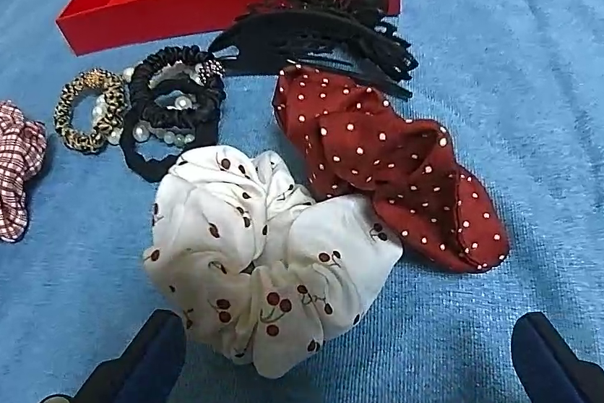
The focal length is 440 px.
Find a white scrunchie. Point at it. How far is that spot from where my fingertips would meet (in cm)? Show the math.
Where the fingertips would meet: at (352, 314), depth ≈ 12.9 cm
White scrunchie: at (269, 272), depth ≈ 12.9 cm
Forward = object depth − fingertip depth = 12.9 − 12.9 = 0.0 cm
Right of the fingertips ≈ -2.5 cm
Down from the fingertips ≈ -1.3 cm
Total distance = √(forward² + right² + down²) = √(0.0² + (-2.5)² + (-1.3)²) = 2.8 cm
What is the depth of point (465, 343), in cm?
14.3
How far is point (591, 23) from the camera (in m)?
0.237
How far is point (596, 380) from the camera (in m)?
0.075
